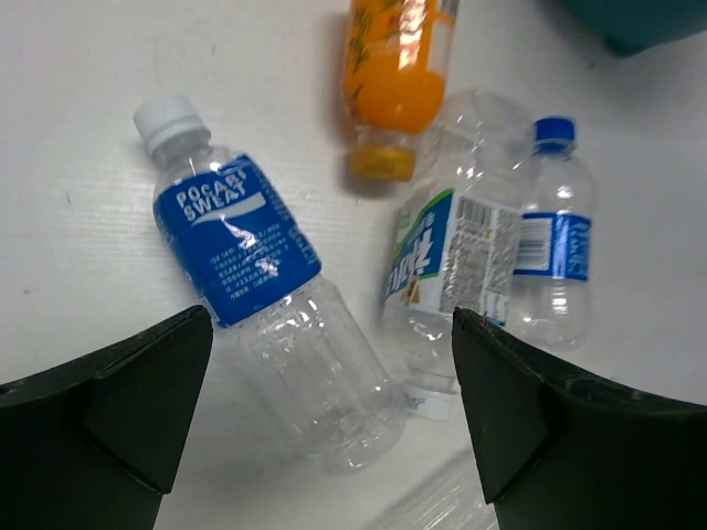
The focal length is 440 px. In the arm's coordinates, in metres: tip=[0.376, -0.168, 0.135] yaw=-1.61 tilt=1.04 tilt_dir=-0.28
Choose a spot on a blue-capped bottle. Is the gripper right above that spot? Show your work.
Blue-capped bottle: at (550, 303)
Spot straight below the gripper: (282, 317)
Gap right in the picture ≈ 0.174 m
Gap up in the picture ≈ 0.008 m
Picture right, in the arm's axes = (cos(yaw), sin(yaw)) = (cos(-1.61), sin(-1.61)) = (-0.039, -0.999)
Picture up, in the arm's axes = (-sin(yaw), cos(yaw)) = (0.999, -0.039)
Move = gap right × picture right + gap up × picture up = 0.174 × (-0.039, -0.999) + 0.008 × (0.999, -0.039) = (0.001, -0.174) m
New position = tip + move = (0.376, -0.168) + (0.001, -0.174) = (0.377, -0.342) m
Length of the move = √(0.001² + (-0.174)²) = 0.174 m
Lined up (within 0.02 m)? 0.174 ≥ 0.02, so no
